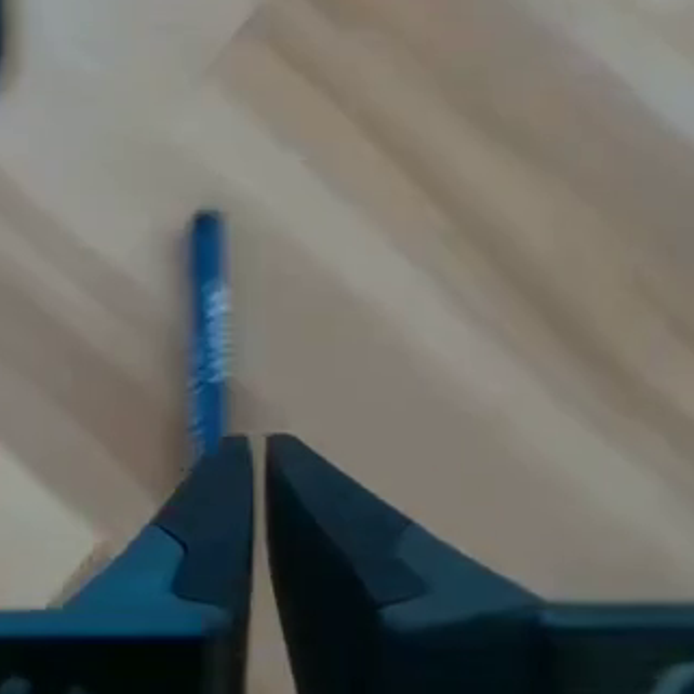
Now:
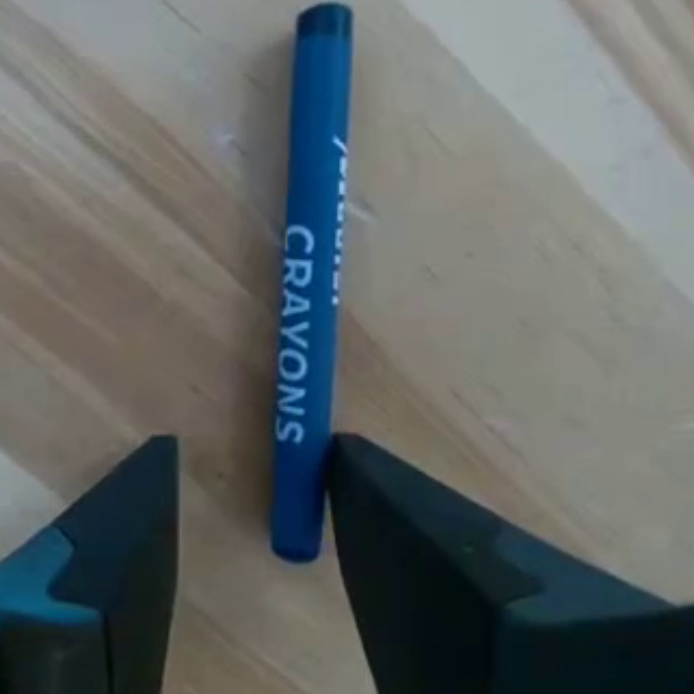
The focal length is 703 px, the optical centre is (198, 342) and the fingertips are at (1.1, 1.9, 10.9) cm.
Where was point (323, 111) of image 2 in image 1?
[207, 270]
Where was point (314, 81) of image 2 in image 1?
[207, 257]
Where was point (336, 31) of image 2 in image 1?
[217, 230]
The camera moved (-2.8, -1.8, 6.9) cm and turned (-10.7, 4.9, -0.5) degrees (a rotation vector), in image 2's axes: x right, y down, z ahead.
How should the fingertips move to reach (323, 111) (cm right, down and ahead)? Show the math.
In image 1: (207, 270)
Lens distortion: small
Corrected for the turn = (207, 270) rotated by (10.7, -4.9, 0.5) degrees = (147, 132)
Shift in x = 147 - 323 = -176 px
Pixels from centre = 147 - 198 = -51 px
Depth = (focal length * move right - pixels from centre * move ahead) / shift = (703 * (-2.8) - (-51) * 6.9) / (-176) = (-1968.4 - (-351.9)) / (-176) = -1616.5 / (-176) = 9.2 cm
Right of the camera = (x - centre x) * depth / focal length = (323 - 198) * 9.2 / 703 = 1.6 cm
Down from the camera = (y - centre y) * depth / focal length = (111 - 342) * 9.2 / 703 = -3.0 cm
From the fingertips = (right, down, depth) - fingertips = (1.6, -3.0, 9.2) - (1.1, 1.9, 10.9) = (0.5, -4.9, -1.7) cm
Would the fingertips close on that exact spot? no
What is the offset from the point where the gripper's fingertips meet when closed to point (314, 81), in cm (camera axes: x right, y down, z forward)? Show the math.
In image 1: (207, 257)
Lens distortion: small
Corrected for the turn = (207, 257) rotated by (10.7, -4.9, 0.5) degrees = (147, 118)
Shift in x = 147 - 314 = -167 px
Pixels from centre = 147 - 198 = -51 px
Depth = (focal length * move right - pixels from centre * move ahead) / shift = (703 * (-2.8) - (-51) * 6.9) / (-167) = (-1968.4 - (-351.9)) / (-167) = -1616.5 / (-167) = 9.7 cm
Right of the camera = (x - centre x) * depth / focal length = (314 - 198) * 9.7 / 703 = 1.6 cm
Down from the camera = (y - centre y) * depth / focal length = (81 - 342) * 9.7 / 703 = -3.6 cm
From the fingertips = (right, down, depth) - fingertips = (1.6, -3.6, 9.7) - (1.1, 1.9, 10.9) = (0.5, -5.5, -1.2) cm
Would the fingertips close on that exact spot? no
